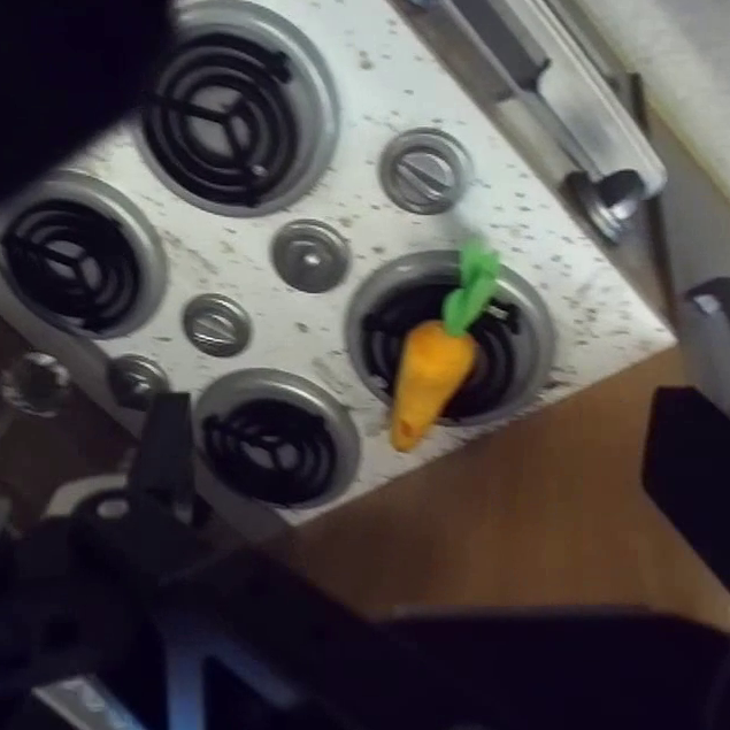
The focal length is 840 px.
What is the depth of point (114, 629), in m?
0.096
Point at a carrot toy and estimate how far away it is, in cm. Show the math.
Location: (439, 352)
Opposite edges: (413, 331), (472, 368)
Size in the image = √((472 − 413)² + (368 − 331)²) = 70 px
Real size ≈ 4.2 cm
Distance = focal length × real size ÷ size in the image = 840 × 4.2 ÷ 70 = 50.4 cm
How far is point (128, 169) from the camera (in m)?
0.554
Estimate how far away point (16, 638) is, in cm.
9.5
